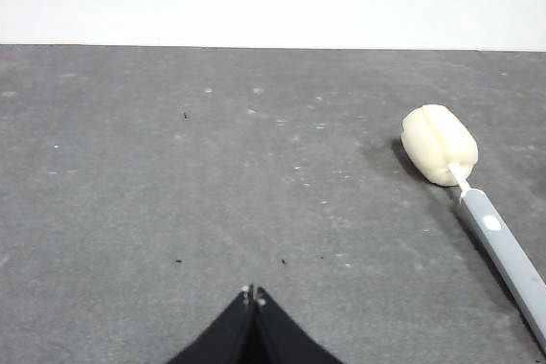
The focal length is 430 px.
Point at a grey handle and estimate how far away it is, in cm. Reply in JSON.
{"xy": [532, 295], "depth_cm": 26.9}
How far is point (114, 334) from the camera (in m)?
0.25
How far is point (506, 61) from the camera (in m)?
0.71
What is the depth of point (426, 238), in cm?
33.4
